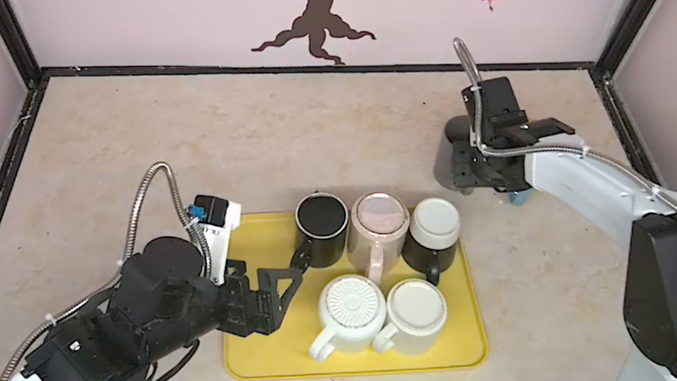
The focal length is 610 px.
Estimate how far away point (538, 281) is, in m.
0.951
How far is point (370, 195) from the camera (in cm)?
90.2
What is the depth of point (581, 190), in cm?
60.9
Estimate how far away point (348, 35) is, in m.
1.228
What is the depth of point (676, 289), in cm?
49.3
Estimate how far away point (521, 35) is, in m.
1.229
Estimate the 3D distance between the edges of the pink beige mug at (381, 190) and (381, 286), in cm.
13.8
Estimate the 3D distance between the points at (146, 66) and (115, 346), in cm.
79.7
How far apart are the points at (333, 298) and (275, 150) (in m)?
0.346
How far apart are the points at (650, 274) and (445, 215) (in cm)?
40.8
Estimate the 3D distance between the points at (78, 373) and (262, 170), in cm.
60.4
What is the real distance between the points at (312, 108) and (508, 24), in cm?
43.3
